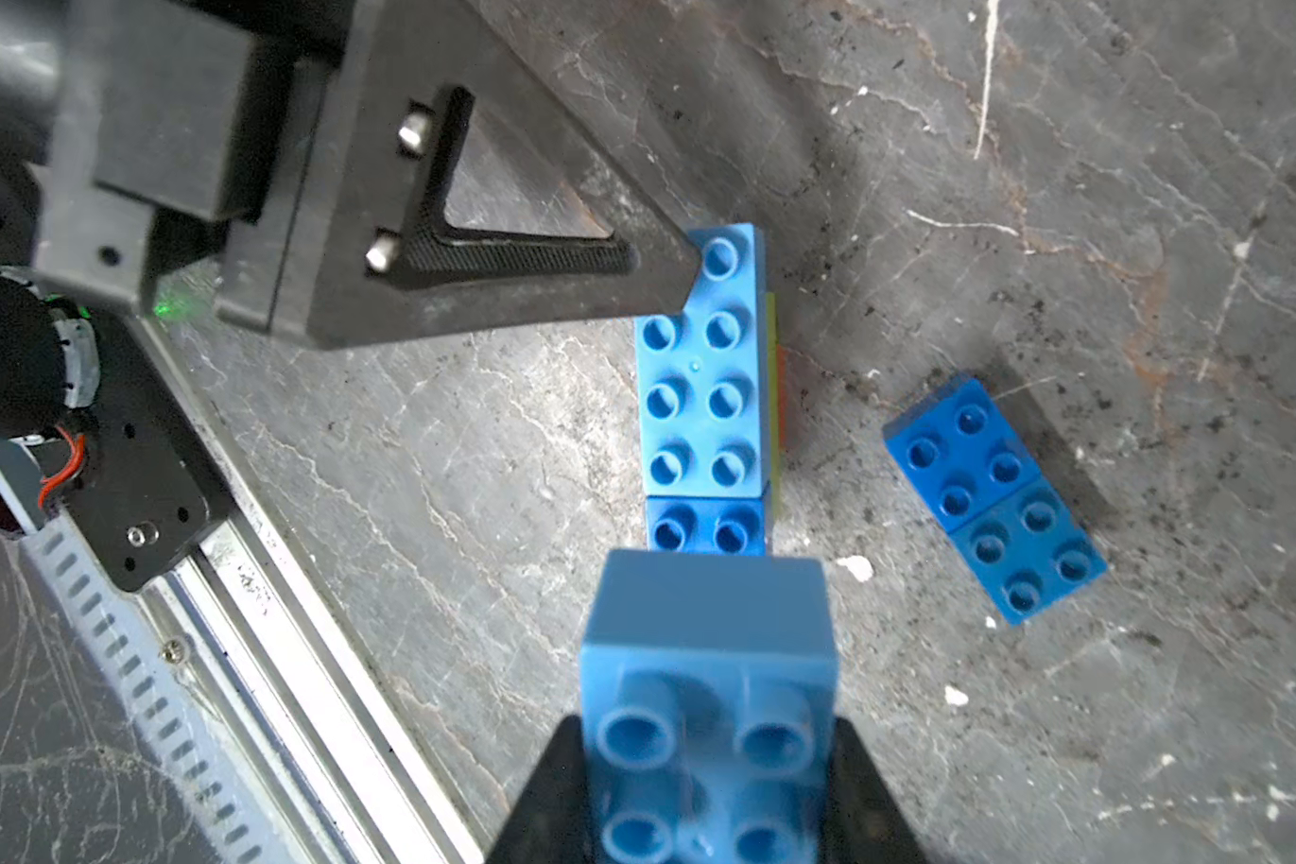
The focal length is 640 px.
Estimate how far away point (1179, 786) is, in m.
0.20
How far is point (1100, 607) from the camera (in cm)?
20.1
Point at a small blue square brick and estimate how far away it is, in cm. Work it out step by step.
Position in the image: (688, 526)
Edge pixels: (648, 522), (766, 522)
Size in the image = 766 - 648 = 118 px
True size ~ 3.0 cm
Depth = focal length * true size / size in the image = 640 * 3.0 / 118 = 16.3 cm
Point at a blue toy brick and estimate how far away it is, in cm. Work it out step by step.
Position in the image: (701, 352)
Edge pixels: (637, 367), (767, 360)
Size in the image = sqrt((767 - 637)**2 + (367 - 360)**2) = 130 px
True size ~ 3.3 cm
Depth = focal length * true size / size in the image = 640 * 3.3 / 130 = 16.2 cm
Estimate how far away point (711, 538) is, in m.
0.16
